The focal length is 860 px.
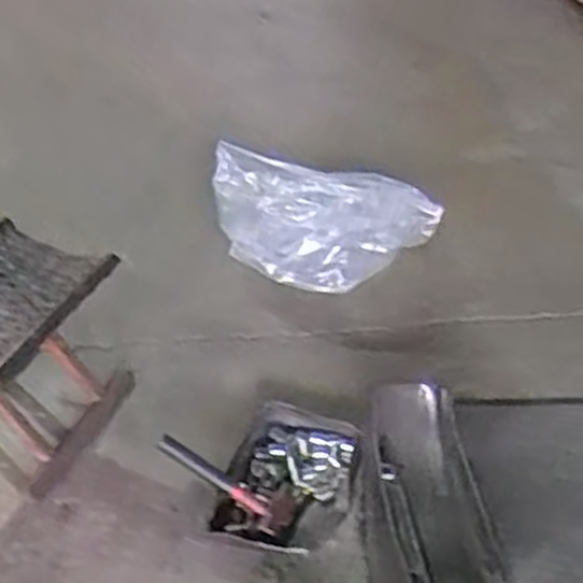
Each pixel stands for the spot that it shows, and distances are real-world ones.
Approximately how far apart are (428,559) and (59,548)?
0.581 metres

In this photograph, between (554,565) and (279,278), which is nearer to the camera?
(554,565)

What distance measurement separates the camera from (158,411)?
62.50 inches

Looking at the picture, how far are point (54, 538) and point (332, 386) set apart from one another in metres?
0.564

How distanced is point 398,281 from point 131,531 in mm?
865

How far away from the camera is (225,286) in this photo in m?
1.901

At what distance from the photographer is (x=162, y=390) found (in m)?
1.629

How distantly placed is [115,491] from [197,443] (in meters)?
0.166

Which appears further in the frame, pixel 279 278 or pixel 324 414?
pixel 279 278

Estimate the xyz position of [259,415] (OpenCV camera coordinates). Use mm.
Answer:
(-59, 229, 1571)

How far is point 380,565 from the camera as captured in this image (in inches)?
53.61

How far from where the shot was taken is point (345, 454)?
4.859ft

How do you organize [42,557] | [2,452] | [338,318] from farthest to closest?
1. [338,318]
2. [2,452]
3. [42,557]

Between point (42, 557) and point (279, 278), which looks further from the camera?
point (279, 278)

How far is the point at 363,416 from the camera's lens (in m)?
1.500

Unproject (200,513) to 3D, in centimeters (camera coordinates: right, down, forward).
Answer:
(-14.8, 36.0, 137.9)

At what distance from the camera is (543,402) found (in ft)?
5.329

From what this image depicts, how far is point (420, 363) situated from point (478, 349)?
0.119 meters

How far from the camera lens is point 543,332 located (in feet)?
5.773

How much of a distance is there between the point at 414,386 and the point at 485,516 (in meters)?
0.253

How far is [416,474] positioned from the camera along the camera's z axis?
4.667ft

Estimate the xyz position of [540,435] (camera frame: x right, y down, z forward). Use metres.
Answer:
(0.449, 0.259, 1.547)

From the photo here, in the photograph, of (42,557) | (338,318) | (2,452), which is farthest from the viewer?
(338,318)
